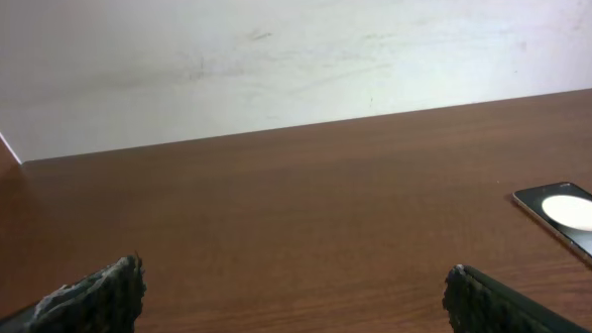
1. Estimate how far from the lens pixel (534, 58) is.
Pixel (534, 58) sits about 567 millimeters away.
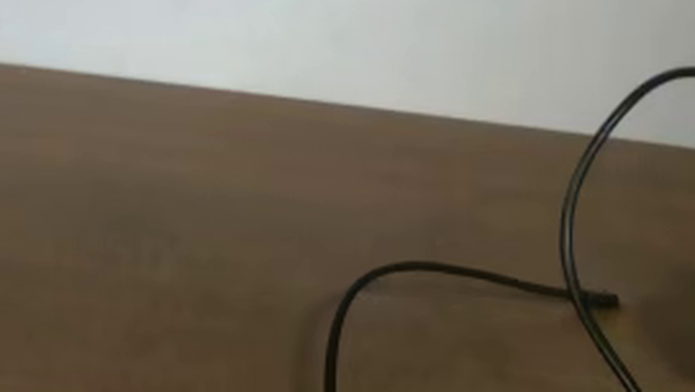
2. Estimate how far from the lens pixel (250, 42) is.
Pixel (250, 42) sits about 618 millimeters away.
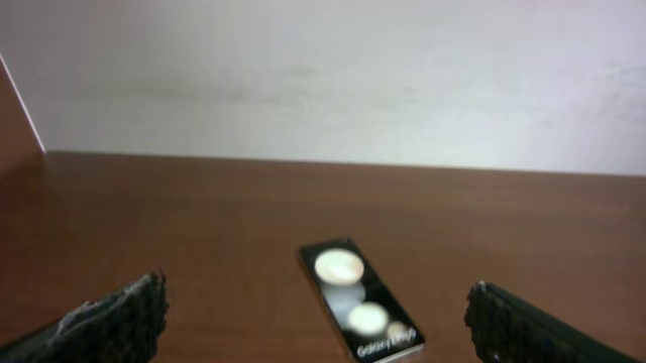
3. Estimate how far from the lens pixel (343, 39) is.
Pixel (343, 39) sits about 538 millimeters away.
